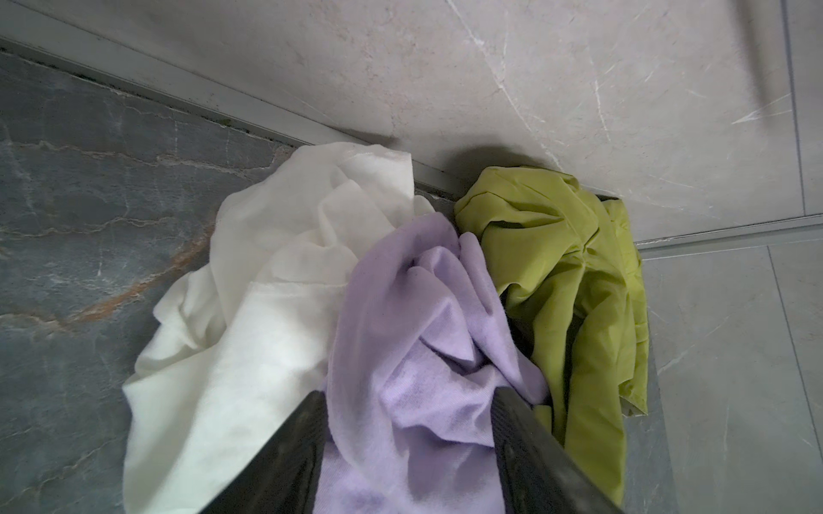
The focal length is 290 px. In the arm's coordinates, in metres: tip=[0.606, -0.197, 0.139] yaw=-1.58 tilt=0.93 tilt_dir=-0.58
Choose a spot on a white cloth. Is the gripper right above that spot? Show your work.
White cloth: at (229, 365)
Spot straight below the gripper: (409, 410)
Gap right in the image ~ -0.046 m
Gap up in the image ~ 0.011 m
Image right, in the arm's axes = (cos(yaw), sin(yaw)) = (cos(-1.58), sin(-1.58)) = (-0.009, -1.000)
Image up, in the arm's axes = (-sin(yaw), cos(yaw)) = (1.000, -0.009)
Move = gap right * image right + gap up * image up = -0.046 * (-0.009, -1.000) + 0.011 * (1.000, -0.009) = (0.011, 0.046) m
Goal = tip + move = (0.606, -0.197) + (0.011, 0.046) = (0.617, -0.151) m
Distance to move = sqrt(0.011**2 + 0.046**2) = 0.047 m
Lined up (within 0.02 m)? 0.047 >= 0.02, so no
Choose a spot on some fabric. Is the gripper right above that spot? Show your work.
Fabric: at (424, 352)
Spot straight below the gripper: (409, 410)
Gap right in the image ~ 0.025 m
Gap up in the image ~ 0.014 m
Image right, in the arm's axes = (cos(yaw), sin(yaw)) = (cos(-1.58), sin(-1.58)) = (-0.009, -1.000)
Image up, in the arm's axes = (-sin(yaw), cos(yaw)) = (1.000, -0.009)
Move = gap right * image right + gap up * image up = 0.025 * (-0.009, -1.000) + 0.014 * (1.000, -0.009) = (0.014, -0.025) m
Goal = tip + move = (0.606, -0.197) + (0.014, -0.025) = (0.620, -0.222) m
Distance to move = sqrt(0.014**2 + (-0.025)**2) = 0.029 m
Lined up (within 0.02 m)? 0.029 >= 0.02, so no
